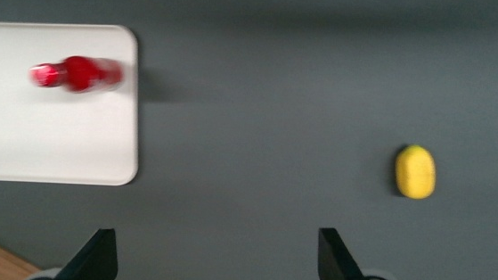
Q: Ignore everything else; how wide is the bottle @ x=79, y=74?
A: 4.7 cm
